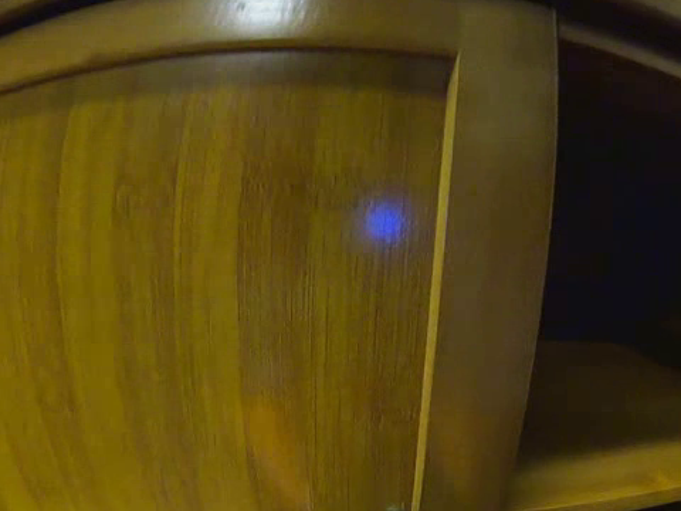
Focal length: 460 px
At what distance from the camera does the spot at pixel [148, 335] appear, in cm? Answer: 13.3 centimetres
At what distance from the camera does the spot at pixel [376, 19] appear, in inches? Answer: 4.7 inches
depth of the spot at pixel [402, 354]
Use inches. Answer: 5.2 inches
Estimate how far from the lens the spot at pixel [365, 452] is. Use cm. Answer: 13.5 centimetres
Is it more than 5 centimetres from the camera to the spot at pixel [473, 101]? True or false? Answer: true
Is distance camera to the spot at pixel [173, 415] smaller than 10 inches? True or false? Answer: true
